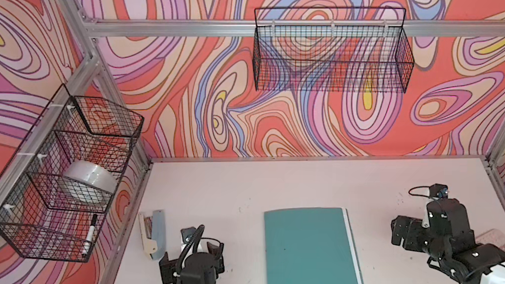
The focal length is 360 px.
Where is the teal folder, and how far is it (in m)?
(314, 262), 0.979 m
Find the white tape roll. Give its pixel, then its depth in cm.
(98, 175), 77.2 cm
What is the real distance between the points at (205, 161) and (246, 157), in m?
0.146
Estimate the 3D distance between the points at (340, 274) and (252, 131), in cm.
54.8
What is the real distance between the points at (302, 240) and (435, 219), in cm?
45.0
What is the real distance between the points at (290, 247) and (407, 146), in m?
0.563
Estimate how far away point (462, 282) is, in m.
0.599
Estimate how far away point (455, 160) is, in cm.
129.6
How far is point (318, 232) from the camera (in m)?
1.041
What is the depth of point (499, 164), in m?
1.276
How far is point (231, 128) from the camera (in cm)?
118.8
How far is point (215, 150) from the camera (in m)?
1.247
